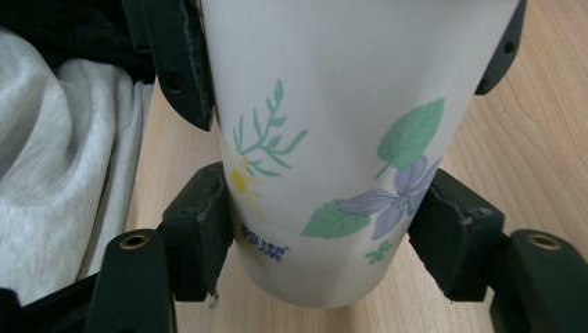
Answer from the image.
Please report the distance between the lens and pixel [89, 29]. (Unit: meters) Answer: 0.25 m
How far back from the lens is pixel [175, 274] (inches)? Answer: 3 in
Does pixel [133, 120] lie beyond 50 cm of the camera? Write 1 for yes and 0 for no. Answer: 0
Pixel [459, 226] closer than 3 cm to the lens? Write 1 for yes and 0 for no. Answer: 0
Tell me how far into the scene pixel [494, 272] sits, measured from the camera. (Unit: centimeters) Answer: 7 cm
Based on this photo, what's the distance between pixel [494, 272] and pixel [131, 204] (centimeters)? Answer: 19 cm
